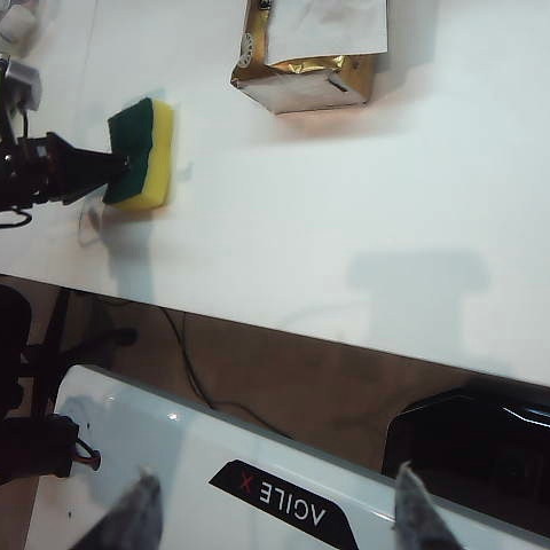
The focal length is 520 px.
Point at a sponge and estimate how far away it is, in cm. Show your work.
Position in the image: (141, 131)
Edge pixels: (135, 210), (143, 99)
Apparent size = sqrt((143 - 135)^2 + (210 - 99)^2) = 111 px
True size ≈ 11.0 cm
Distance from the camera = focal length * true size / apparent size = 520 * 11.0 / 111 = 51.5 cm
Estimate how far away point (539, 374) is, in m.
0.29
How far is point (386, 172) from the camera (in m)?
0.37
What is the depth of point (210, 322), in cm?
167.0
